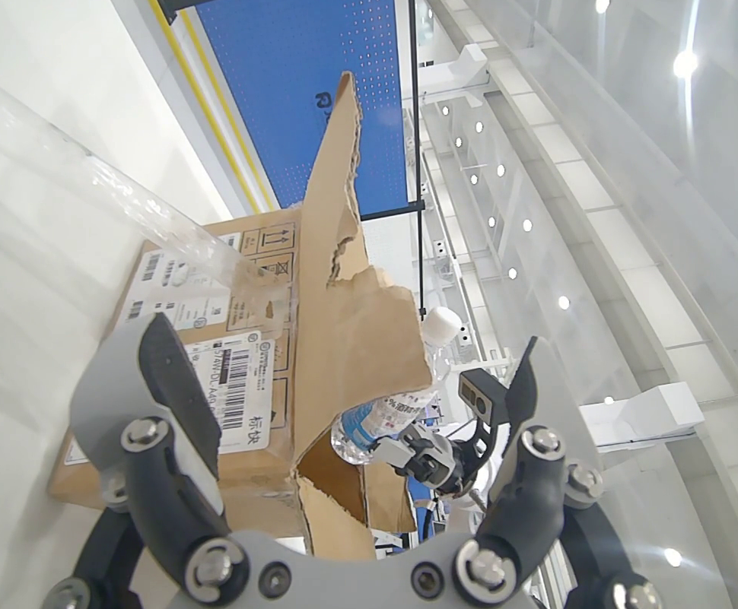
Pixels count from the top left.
Q1. How much distance lies between the bottle at (383, 413) and the spot at pixel (319, 101), point to point in centimeters? Say it as you would aloud.
A1. two hundred twenty centimetres

Q2. Depth reading at the spot at pixel (723, 167) in centimeters? Say it as you would aloud.
A2. four hundred twenty-six centimetres

Q3. I need to know if the bottle at (383, 413) is closer than 40 centimetres to the camera. Reply YES or NO.
A3. YES

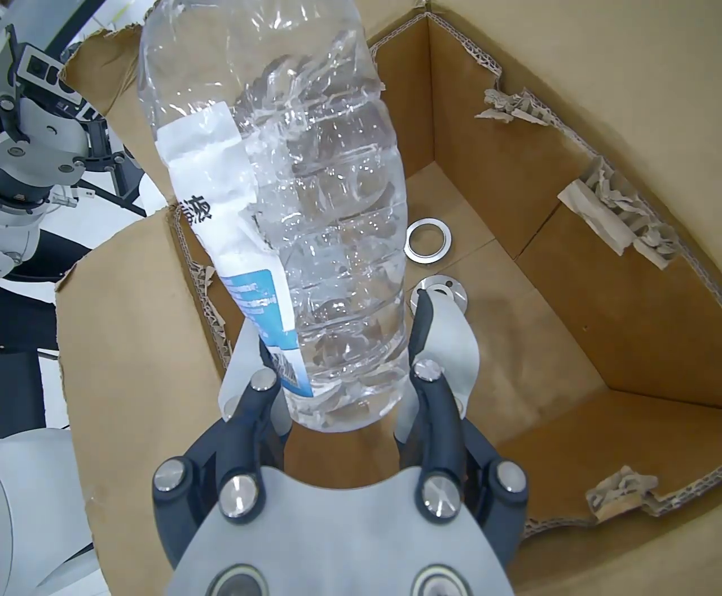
Q4. How much distance lies between the spot at pixel (307, 7) and the spot at pixel (427, 126), point to point in centimeters? Say it as you would aloud.
A4. twenty-four centimetres

Q5. Depth reading at the spot at pixel (600, 43) in centimeters? Say it as you would aloud.
A5. twelve centimetres

Q6. I need to know if the spot at pixel (422, 421) is closer than 3 centimetres to the camera. Reply YES or NO.
A6. NO

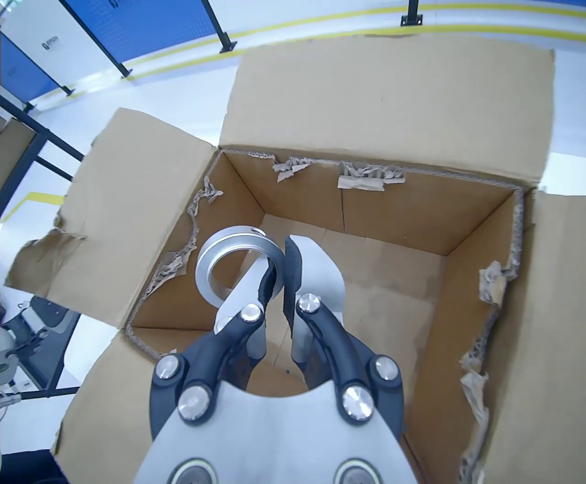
Q7. How much distance lies between the spot at pixel (89, 206) and the spot at pixel (209, 5), point to point in centimeters? Say it as you would aloud.
A7. two hundred fifteen centimetres

Q8. Depth reading at the spot at pixel (179, 185) in centimeters? Say it as you would aloud.
A8. twenty-six centimetres

Q9. I need to know if the spot at pixel (89, 206) is closer than 12 centimetres to the camera. Reply YES or NO.
A9. NO

